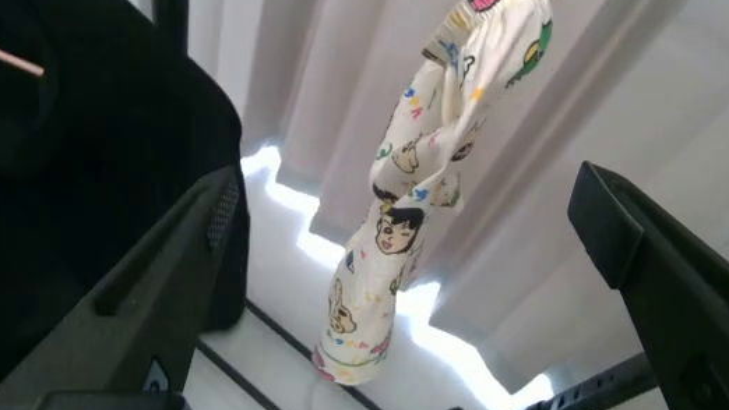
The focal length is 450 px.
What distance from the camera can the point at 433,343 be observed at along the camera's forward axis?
120.0cm

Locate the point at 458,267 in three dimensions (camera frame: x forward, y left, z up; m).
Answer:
(1.157, -0.239, -0.157)

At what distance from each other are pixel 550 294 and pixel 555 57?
55.0 centimetres

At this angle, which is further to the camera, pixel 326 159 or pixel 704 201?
pixel 326 159

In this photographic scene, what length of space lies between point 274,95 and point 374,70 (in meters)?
0.34

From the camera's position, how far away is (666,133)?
2.294ft

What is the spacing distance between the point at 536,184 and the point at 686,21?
1.288ft

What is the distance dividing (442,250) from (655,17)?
2.228 feet

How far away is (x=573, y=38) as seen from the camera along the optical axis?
719 mm

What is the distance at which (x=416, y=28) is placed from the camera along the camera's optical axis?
0.86 metres

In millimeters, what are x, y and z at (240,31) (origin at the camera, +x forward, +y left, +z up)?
(1099, 302, 426)

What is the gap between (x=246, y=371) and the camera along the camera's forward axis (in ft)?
3.42

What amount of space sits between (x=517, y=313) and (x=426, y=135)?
0.85 meters

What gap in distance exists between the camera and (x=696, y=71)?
0.64 meters

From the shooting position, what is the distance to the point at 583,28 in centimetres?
70.4

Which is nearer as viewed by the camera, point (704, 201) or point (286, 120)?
point (704, 201)

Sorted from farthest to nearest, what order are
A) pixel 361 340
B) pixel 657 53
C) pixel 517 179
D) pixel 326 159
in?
pixel 326 159 > pixel 517 179 > pixel 657 53 > pixel 361 340

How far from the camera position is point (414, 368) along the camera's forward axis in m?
1.15

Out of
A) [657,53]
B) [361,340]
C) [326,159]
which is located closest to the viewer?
[361,340]

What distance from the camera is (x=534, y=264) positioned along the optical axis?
3.431ft

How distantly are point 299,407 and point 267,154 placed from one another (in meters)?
0.69

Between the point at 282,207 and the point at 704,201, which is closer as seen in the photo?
the point at 704,201

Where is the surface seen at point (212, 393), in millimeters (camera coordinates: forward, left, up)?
(996, 327, -409)
